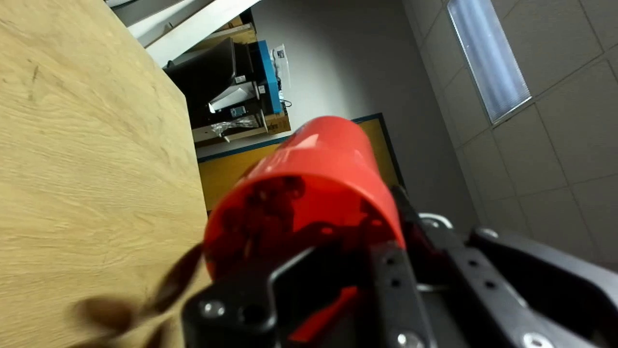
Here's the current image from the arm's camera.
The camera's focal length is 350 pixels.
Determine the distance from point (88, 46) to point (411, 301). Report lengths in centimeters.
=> 47.5
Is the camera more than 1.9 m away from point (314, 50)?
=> yep
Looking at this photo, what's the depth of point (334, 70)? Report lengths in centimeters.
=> 417.4
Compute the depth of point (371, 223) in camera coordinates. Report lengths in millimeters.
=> 122
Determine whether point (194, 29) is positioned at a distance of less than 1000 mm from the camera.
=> nope
